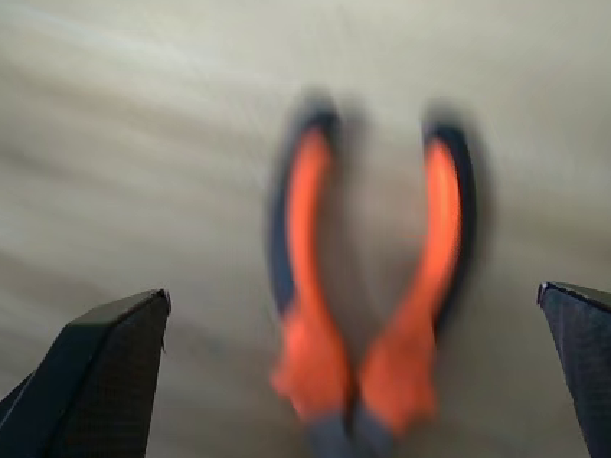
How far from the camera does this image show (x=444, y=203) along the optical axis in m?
0.164

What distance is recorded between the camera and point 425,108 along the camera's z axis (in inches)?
7.17

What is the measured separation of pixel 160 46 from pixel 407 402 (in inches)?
5.57

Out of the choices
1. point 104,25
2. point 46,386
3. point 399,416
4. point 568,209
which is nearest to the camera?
point 46,386

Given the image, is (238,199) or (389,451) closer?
(389,451)

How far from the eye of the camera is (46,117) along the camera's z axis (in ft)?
0.630

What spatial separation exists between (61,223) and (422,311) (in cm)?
11.5

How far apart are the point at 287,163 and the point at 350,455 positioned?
0.282 feet

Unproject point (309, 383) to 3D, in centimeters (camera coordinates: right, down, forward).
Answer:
(0.1, 4.0, 14.6)

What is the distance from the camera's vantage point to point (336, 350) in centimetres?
14.8

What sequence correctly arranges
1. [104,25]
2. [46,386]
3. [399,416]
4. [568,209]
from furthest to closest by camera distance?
[104,25] → [568,209] → [399,416] → [46,386]

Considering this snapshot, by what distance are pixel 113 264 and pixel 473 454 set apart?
11.8 centimetres

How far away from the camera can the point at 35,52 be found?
20.0cm

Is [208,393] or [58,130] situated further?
[58,130]

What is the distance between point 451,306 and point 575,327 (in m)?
0.065

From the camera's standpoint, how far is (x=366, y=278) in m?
0.166

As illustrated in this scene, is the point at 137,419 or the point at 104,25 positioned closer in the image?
the point at 137,419

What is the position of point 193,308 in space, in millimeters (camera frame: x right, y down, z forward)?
(-33, 24, 167)

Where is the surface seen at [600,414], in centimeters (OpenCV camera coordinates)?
(4.4, 2.8, 8.4)

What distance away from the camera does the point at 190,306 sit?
6.59 inches

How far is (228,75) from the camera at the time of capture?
192 mm

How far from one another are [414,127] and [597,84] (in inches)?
2.36

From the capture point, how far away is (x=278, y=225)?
164 mm
